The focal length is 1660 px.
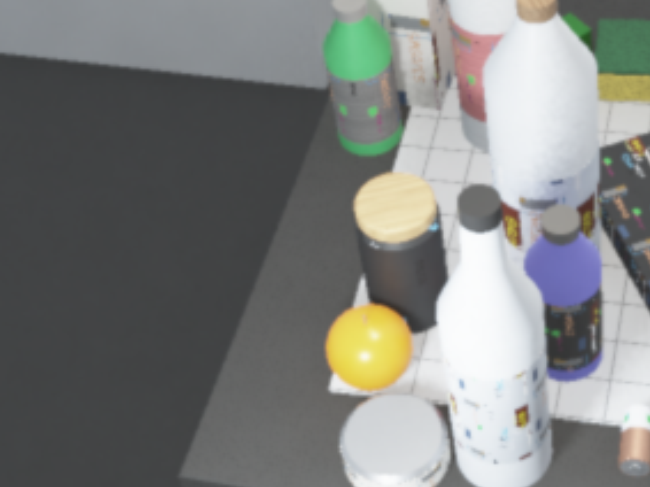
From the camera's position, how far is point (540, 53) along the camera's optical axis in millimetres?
1219

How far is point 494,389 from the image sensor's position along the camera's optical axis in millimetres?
1193

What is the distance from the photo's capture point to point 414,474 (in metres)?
1.282

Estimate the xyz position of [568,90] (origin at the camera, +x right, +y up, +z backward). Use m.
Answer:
(0.183, 0.115, -1.233)

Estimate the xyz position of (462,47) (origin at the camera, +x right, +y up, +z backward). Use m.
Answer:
(0.121, 0.173, -1.448)

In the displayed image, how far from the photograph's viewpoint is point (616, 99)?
155.2 centimetres

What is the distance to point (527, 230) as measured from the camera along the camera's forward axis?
1.346 metres

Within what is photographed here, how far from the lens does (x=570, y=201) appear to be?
1316 mm

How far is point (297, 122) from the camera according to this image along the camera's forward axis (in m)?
2.838

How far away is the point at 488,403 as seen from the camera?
120.8cm

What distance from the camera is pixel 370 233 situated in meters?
1.319
